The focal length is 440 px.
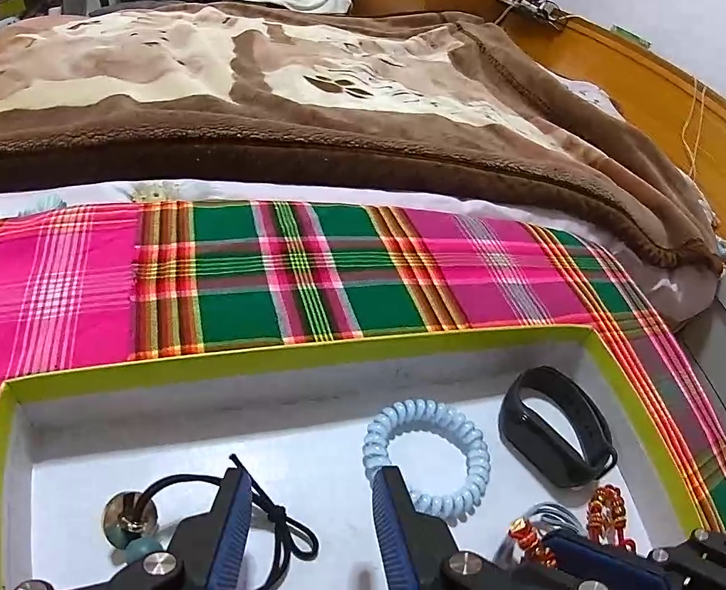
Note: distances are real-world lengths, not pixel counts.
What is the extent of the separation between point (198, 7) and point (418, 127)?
1175mm

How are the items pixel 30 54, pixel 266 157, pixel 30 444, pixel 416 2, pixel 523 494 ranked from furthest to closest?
1. pixel 416 2
2. pixel 30 54
3. pixel 266 157
4. pixel 523 494
5. pixel 30 444

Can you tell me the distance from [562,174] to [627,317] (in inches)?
10.36

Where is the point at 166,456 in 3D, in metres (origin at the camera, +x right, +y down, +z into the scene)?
(-0.071, 0.057, 0.140)

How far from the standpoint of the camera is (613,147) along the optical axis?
0.829 meters

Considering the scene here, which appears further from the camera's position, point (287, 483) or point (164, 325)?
point (164, 325)

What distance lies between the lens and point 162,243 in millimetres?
222

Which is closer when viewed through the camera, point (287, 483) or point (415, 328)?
point (287, 483)

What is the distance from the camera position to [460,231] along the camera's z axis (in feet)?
1.014

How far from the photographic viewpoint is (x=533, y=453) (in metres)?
0.178

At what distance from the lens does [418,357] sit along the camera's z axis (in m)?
0.182

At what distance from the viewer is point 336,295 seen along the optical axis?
228mm

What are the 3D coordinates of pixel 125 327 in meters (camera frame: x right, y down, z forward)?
(-0.107, 0.012, 0.178)

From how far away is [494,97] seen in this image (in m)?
1.074

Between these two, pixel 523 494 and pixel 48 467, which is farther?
pixel 523 494

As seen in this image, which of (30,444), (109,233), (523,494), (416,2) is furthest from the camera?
(416,2)

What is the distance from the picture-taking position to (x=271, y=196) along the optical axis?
36.6 centimetres

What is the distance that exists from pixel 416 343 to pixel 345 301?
2.39 inches

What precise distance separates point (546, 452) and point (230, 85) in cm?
64.2

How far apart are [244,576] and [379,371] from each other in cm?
9.5

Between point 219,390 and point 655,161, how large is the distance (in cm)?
100.5

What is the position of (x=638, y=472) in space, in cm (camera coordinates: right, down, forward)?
(14.8, 8.4, 18.3)

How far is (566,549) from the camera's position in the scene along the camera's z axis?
12.9cm
